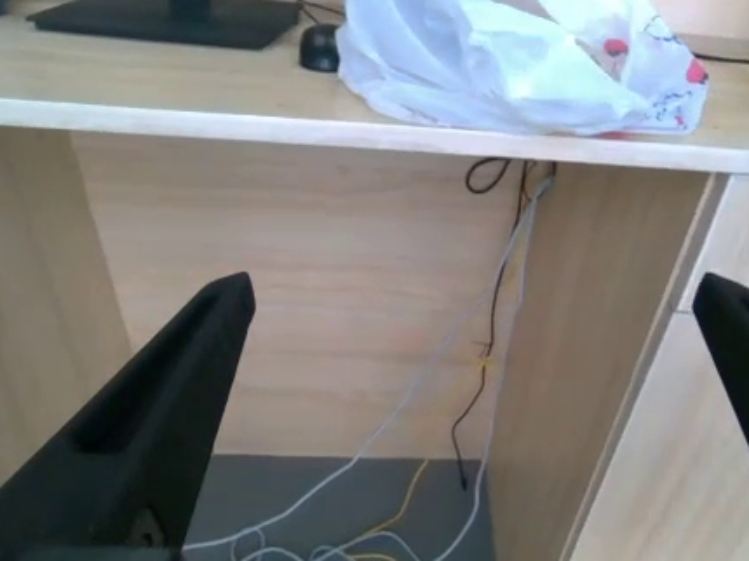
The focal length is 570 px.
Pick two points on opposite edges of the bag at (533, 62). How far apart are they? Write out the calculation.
Actual size ≈ 29.4 cm
Edge pixels: (342, 62), (699, 62)
Size in the image = 699 - 342 = 357 px
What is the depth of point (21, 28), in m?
0.53
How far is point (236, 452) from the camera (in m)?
1.29
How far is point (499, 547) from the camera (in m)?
1.13
